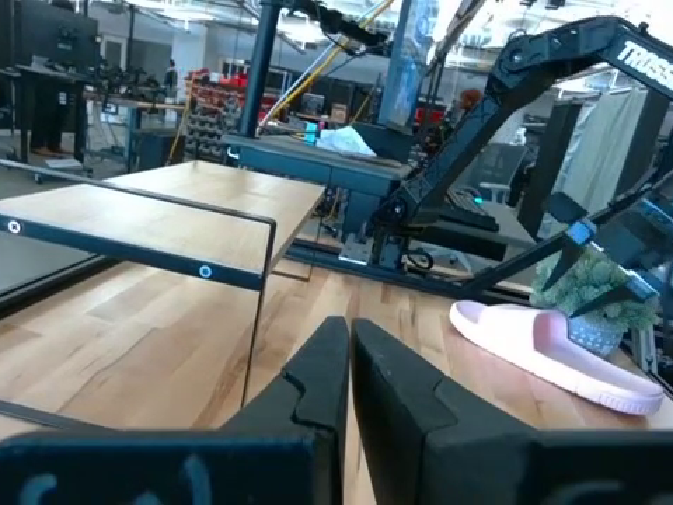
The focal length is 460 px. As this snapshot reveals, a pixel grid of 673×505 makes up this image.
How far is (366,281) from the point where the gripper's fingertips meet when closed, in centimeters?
63.6

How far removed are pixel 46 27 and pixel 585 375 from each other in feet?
13.11

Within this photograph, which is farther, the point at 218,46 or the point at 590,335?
the point at 218,46

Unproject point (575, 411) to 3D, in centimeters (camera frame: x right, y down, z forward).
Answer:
(26.2, 17.5, 51.1)

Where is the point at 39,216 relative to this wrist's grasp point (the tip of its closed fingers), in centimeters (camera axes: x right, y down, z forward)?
(-20.1, -4.4, 18.0)

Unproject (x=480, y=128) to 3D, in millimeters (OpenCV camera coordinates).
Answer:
(202, -175, 656)

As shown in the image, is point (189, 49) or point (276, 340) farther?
point (189, 49)

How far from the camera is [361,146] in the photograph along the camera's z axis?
4.119ft

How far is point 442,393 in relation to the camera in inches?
2.68

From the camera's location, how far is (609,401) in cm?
51.7

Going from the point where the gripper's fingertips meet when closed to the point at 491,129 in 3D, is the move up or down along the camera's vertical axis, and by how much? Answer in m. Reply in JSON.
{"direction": "up", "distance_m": 0.195}

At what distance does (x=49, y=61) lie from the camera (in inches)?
127.99

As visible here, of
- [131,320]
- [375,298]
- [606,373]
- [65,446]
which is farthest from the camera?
[375,298]

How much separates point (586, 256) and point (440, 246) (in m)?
0.26

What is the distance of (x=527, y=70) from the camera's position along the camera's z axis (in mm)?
602

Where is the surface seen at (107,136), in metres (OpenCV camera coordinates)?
(-1.802, -0.909, 3.451)

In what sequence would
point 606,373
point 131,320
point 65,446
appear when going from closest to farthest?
point 65,446
point 131,320
point 606,373

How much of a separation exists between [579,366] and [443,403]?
0.59m

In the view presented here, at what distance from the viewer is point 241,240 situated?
319 millimetres

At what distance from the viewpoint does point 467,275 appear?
0.80 meters

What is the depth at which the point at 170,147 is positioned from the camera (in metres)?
3.22

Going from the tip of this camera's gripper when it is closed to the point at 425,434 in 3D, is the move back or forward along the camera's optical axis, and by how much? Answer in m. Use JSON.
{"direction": "back", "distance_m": 0.051}

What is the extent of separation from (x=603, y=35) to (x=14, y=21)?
12.981ft

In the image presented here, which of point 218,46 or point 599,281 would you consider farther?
point 218,46

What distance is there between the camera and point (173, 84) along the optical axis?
11.280 feet

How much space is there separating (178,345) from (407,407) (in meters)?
0.43

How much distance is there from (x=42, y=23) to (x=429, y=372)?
13.555ft
